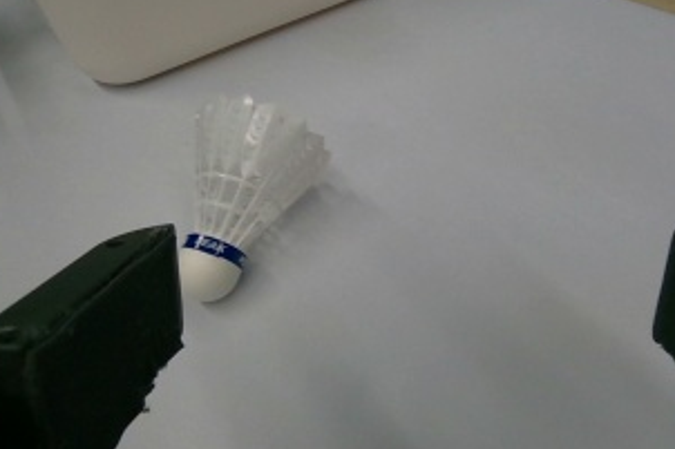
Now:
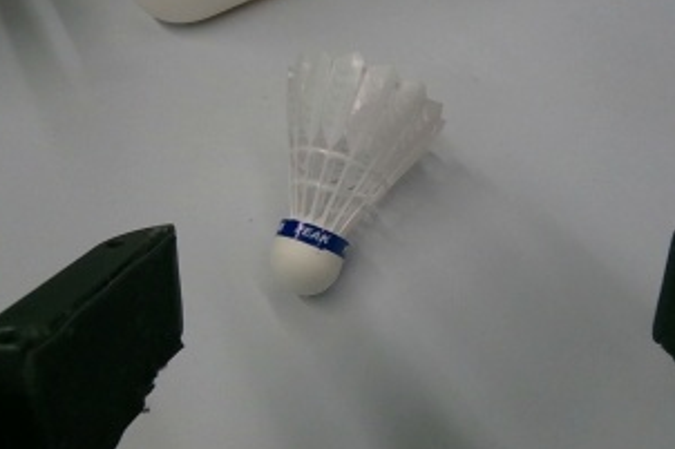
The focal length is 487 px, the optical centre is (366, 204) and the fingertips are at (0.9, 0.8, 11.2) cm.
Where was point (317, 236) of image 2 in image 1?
[214, 246]
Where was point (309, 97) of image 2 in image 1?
[210, 132]
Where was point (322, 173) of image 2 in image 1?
[220, 193]
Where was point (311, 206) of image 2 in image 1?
[211, 222]
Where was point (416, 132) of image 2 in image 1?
[302, 160]
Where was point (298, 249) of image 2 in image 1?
[198, 258]
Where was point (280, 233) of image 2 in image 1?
[184, 245]
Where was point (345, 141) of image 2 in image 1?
[238, 167]
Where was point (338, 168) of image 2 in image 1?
[233, 189]
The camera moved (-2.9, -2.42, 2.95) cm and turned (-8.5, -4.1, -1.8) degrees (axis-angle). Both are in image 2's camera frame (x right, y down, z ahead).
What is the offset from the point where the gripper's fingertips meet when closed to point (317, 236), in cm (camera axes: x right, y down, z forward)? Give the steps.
Same point in image 1: (214, 246)
Lens distortion: small
Without the rotation = (214, 246) rotated by (8.5, 4.1, 1.8) degrees = (252, 169)
Disparity in y = 169 − 236 = -67 px
Pixels from centre = 169 − 204 = -35 px
Depth = (focal length × move down − pixels from centre × move ahead) / disparity = (487 × (-2.42) − (-35) × 2.95) / (-67) = (-1178.54 − (-103.25)) / (-67) = -1075.29 / (-67) = 16.0 cm
Right of the camera = (x − centre x) × depth / focal length = (317 − 366) × 16.0 / 487 = -1.6 cm
Down from the camera = (y − centre y) × depth / focal length = (236 − 204) × 16.0 / 487 = 1.1 cm
From the fingertips = (right, down, depth) − fingertips = (-1.6, 1.1, 16.0) − (0.9, 0.8, 11.2) = (-2.5, 0.3, 4.8) cm
Between the fingers? no
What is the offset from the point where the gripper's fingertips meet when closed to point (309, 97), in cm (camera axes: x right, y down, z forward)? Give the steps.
Same point in image 1: (210, 132)
Lens distortion: small
Without the rotation = (210, 132) rotated by (8.5, 4.1, 1.8) degrees = (247, 54)
Disparity in x = 247 − 309 = -62 px
Pixels from centre = 247 − 366 = -119 px
Depth = (focal length × move right − pixels from centre × move ahead) / disparity = (487 × (-2.9) − (-119) × 2.95) / (-62) = (-1412.3 − (-351.05)) / (-62) = -1061.25 / (-62) = 17.1 cm
Right of the camera = (x − centre x) × depth / focal length = (309 − 366) × 17.1 / 487 = -2.0 cm
Down from the camera = (y − centre y) × depth / focal length = (97 − 204) × 17.1 / 487 = -3.8 cm
From the fingertips = (right, down, depth) − fingertips = (-2.0, -3.8, 17.1) − (0.9, 0.8, 11.2) = (-2.9, -4.6, 5.9) cm
Between the fingers? no
